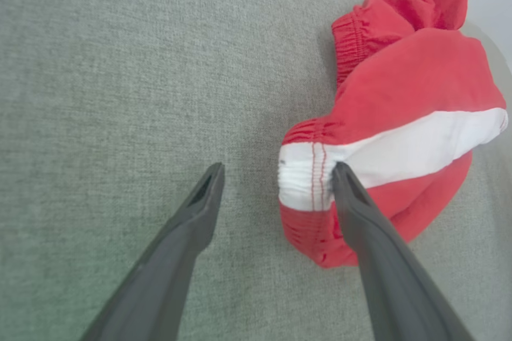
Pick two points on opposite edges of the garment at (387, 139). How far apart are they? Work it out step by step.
Real span ≈ 15.2 cm
Endpoints: (353, 10), (413, 237)
Span in pixels = √((413 − 353)² + (237 − 10)²) = 235 px
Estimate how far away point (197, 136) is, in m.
0.123
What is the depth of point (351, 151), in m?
0.113
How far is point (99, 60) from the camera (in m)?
0.110
